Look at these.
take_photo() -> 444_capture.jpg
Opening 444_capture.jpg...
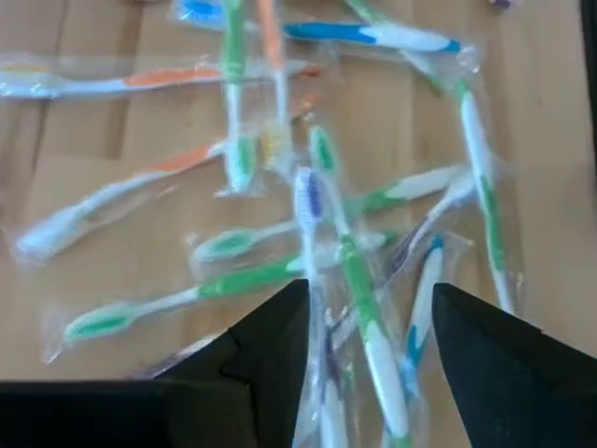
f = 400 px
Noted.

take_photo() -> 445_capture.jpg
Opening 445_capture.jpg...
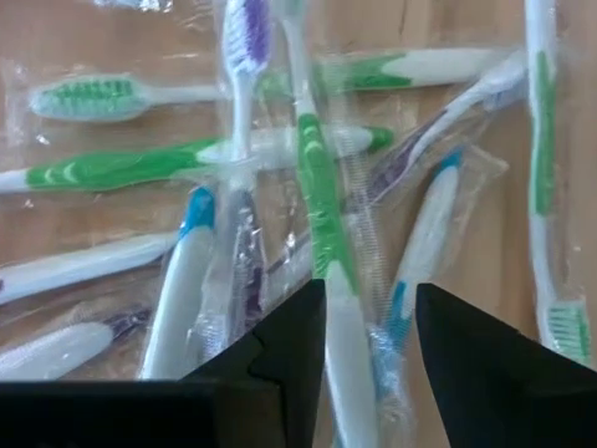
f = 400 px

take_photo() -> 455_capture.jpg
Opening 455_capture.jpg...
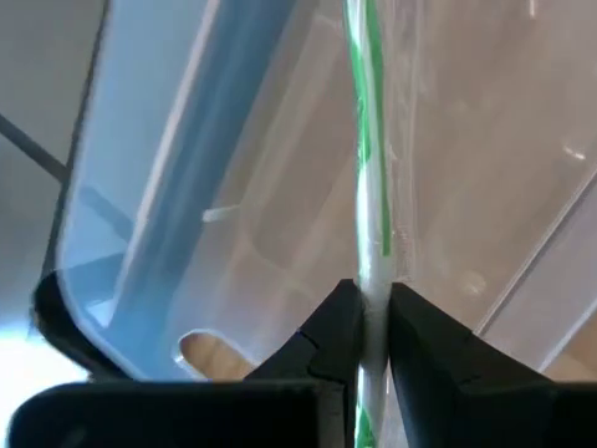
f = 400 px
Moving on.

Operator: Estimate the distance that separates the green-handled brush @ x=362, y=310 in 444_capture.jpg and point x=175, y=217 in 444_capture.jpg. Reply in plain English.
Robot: Straight-line distance, the green-handled brush @ x=362, y=310 in 444_capture.jpg to point x=175, y=217 in 444_capture.jpg: 120 millimetres.
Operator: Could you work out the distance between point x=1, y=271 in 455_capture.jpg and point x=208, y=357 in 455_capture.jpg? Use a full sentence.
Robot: As the crow flies, point x=1, y=271 in 455_capture.jpg to point x=208, y=357 in 455_capture.jpg is 2253 millimetres.
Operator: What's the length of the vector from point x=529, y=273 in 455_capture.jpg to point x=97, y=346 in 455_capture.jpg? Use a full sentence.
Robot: The actual distance between point x=529, y=273 in 455_capture.jpg and point x=97, y=346 in 455_capture.jpg is close to 213 millimetres.
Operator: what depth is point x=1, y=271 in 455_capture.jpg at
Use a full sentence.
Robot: Point x=1, y=271 in 455_capture.jpg appears at a camera distance of 2029 millimetres.
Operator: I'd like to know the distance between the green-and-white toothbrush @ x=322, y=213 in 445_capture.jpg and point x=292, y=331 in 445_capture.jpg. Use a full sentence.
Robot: The 3D distance between the green-and-white toothbrush @ x=322, y=213 in 445_capture.jpg and point x=292, y=331 in 445_capture.jpg comes to 62 millimetres.
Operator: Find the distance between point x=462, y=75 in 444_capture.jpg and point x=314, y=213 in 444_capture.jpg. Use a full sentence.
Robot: The vector from point x=462, y=75 in 444_capture.jpg to point x=314, y=213 in 444_capture.jpg has a length of 152 millimetres.
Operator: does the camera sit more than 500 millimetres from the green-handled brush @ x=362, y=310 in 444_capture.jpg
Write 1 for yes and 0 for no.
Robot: 0
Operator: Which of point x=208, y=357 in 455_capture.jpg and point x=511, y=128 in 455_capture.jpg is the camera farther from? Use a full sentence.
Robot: Of the two, point x=208, y=357 in 455_capture.jpg and point x=511, y=128 in 455_capture.jpg, the farther is point x=208, y=357 in 455_capture.jpg.
